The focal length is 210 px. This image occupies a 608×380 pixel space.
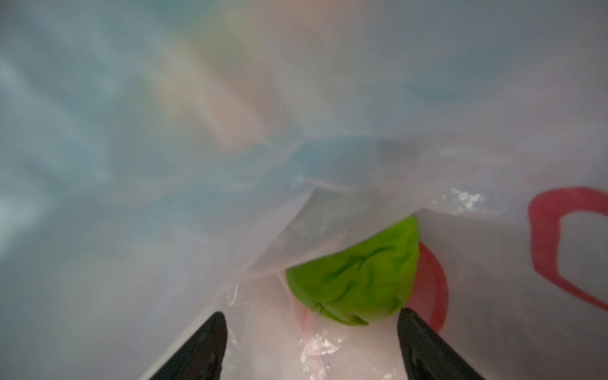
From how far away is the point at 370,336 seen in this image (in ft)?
0.44

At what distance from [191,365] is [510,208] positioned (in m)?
0.16

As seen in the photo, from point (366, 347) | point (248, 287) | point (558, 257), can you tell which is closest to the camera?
point (558, 257)

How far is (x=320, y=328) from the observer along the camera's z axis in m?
0.15

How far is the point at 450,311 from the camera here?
118 millimetres

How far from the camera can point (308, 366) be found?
0.15 meters

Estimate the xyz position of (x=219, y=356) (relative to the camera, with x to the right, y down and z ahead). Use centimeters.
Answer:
(-3.6, 6.0, 8.7)

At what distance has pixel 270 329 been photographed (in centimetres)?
16.7

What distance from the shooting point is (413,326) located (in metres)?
0.08

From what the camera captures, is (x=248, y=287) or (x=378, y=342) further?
(x=248, y=287)

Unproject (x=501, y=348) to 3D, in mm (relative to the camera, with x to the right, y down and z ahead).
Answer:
(95, 69, 106)

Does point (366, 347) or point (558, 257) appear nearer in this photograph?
point (558, 257)

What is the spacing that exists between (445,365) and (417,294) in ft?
0.22

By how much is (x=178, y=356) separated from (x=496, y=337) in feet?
0.47

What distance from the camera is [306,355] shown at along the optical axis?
0.15 meters

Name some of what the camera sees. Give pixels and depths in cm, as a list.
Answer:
- green fruit [355,279]: 10.3 cm

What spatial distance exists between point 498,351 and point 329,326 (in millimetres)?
90

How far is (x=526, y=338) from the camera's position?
102 millimetres
